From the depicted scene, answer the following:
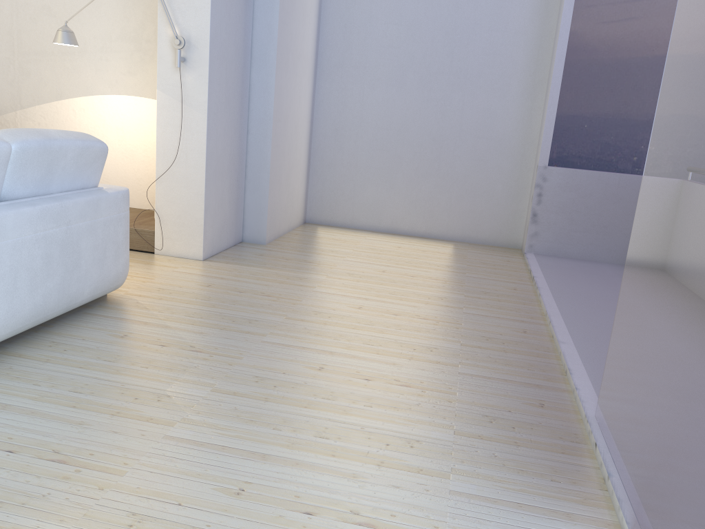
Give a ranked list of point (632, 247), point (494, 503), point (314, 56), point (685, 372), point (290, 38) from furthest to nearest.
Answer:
point (314, 56) → point (290, 38) → point (632, 247) → point (494, 503) → point (685, 372)

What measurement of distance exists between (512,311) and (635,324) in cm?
169

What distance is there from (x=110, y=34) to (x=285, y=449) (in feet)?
12.9

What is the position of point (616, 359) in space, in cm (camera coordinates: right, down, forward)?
(90, 32, 207)

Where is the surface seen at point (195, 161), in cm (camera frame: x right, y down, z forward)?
(-102, -67, 396)

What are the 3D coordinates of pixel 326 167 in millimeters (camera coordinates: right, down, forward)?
(-242, -915, 5731)

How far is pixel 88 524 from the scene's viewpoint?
150cm

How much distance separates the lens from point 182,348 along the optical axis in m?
2.62

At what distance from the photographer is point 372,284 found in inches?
154

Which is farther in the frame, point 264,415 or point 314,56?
point 314,56

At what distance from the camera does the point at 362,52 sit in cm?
545

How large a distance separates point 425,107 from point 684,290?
13.7ft

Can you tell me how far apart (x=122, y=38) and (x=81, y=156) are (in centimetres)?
223

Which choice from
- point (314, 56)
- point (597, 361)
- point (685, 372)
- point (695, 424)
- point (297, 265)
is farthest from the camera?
point (314, 56)

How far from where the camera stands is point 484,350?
2922 mm

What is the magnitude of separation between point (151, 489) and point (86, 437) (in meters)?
0.36

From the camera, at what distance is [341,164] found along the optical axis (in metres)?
5.70

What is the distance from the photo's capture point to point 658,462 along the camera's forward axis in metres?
1.56

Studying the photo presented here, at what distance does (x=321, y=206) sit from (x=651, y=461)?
4479 mm

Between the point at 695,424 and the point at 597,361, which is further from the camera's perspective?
the point at 597,361

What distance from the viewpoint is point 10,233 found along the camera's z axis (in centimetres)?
232

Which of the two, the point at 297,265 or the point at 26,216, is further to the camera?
the point at 297,265

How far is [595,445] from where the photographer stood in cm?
206
